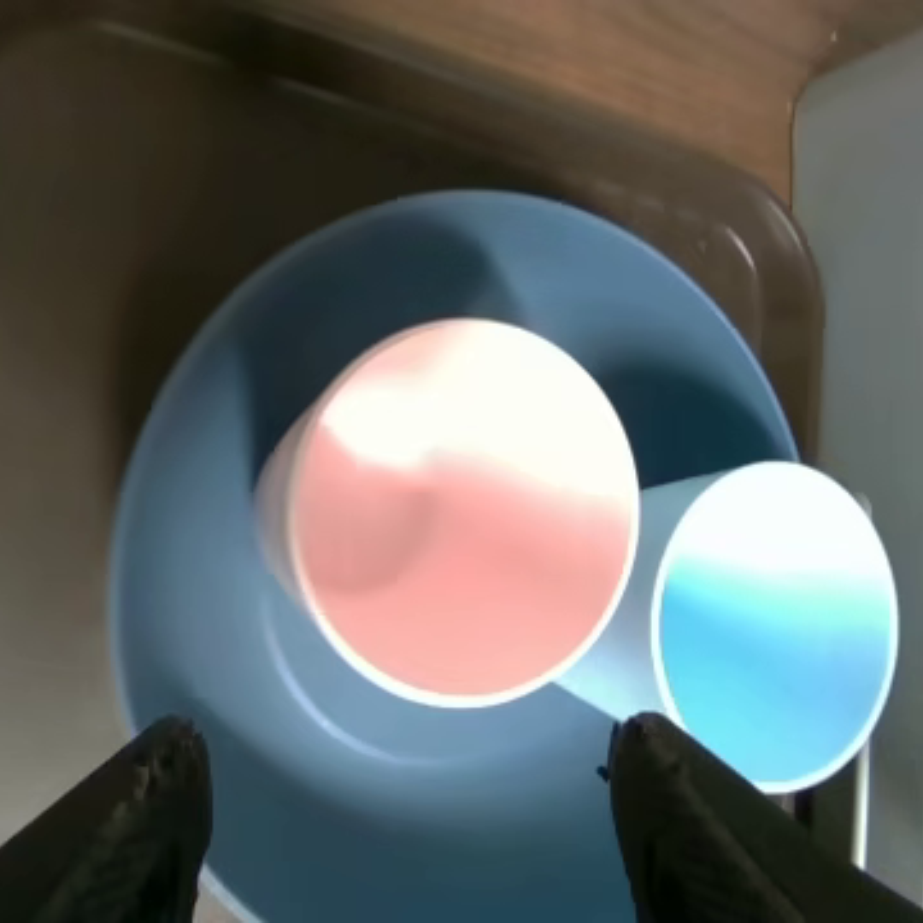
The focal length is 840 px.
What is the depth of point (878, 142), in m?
0.297
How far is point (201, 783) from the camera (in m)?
0.094
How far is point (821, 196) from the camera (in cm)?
31.4
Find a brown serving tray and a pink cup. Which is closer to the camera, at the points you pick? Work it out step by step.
Brown serving tray: at (298, 124), depth ≈ 24.5 cm
Pink cup: at (416, 424), depth ≈ 20.9 cm
Comparison: 20.9 < 24.5
Answer: pink cup
